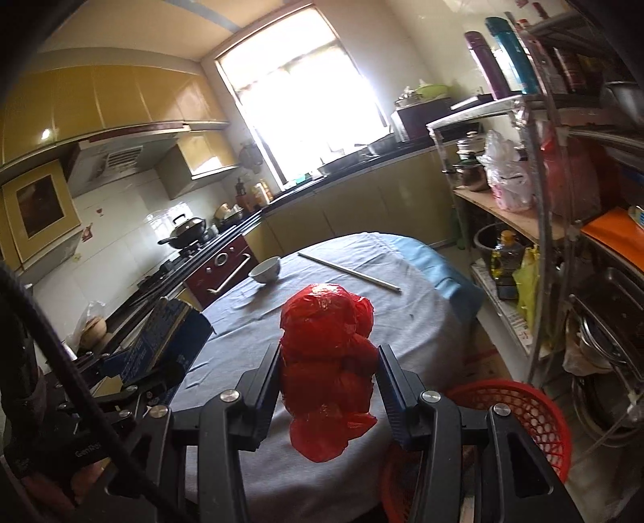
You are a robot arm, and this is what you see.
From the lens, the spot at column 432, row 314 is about 0.34m away.
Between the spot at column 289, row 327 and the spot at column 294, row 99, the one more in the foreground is the spot at column 289, row 327.
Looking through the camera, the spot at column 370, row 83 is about 1.58m away.
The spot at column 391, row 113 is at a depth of 1.69m.
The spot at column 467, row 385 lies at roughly 0.28m from the camera.
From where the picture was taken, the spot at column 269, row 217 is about 1.79m away.
